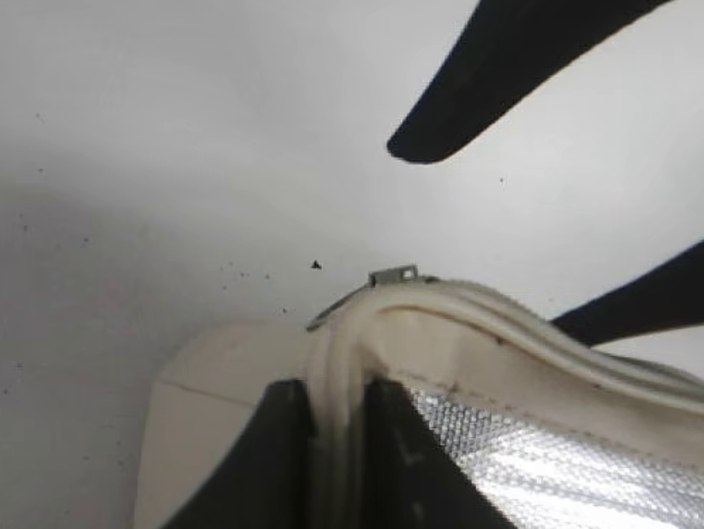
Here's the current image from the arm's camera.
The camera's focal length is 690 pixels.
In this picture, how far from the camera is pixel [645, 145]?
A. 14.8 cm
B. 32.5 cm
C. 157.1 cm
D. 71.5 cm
B. 32.5 cm
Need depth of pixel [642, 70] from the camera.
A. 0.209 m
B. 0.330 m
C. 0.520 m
B. 0.330 m
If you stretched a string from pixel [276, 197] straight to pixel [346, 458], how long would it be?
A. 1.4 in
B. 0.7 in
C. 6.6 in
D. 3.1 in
C. 6.6 in
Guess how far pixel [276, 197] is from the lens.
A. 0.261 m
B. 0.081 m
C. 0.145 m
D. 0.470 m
A. 0.261 m
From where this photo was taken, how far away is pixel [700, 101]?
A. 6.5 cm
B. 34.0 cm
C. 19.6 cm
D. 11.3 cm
B. 34.0 cm
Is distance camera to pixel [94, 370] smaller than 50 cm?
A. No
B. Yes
B. Yes
